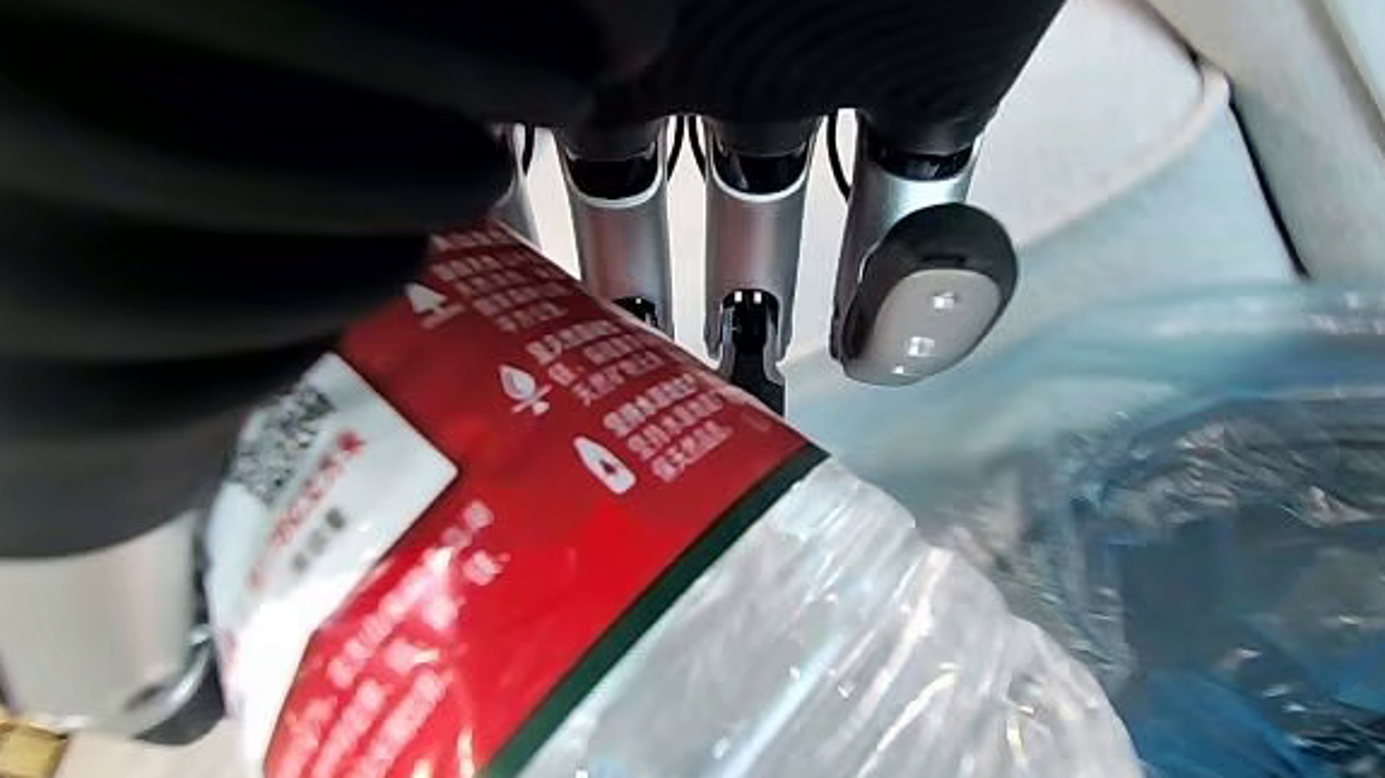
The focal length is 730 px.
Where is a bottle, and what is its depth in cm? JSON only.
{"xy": [574, 641], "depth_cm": 6.7}
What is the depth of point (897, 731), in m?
0.070
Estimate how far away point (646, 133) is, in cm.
11.8
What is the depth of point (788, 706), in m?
0.069
